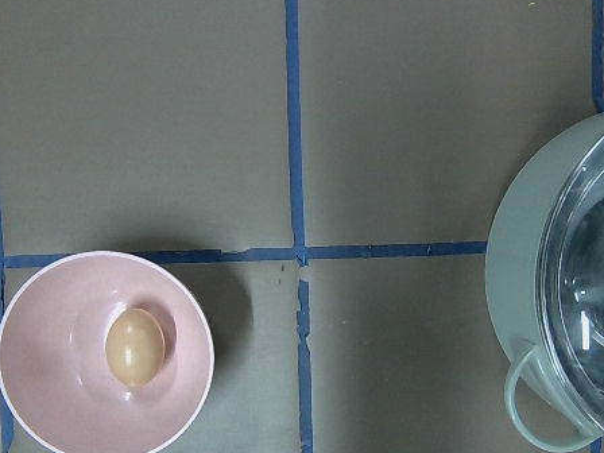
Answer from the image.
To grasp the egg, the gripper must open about 4.9 centimetres.
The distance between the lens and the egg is 46.3 centimetres.
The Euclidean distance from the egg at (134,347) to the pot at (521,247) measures 28.7 centimetres.
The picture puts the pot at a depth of 40.9 centimetres.
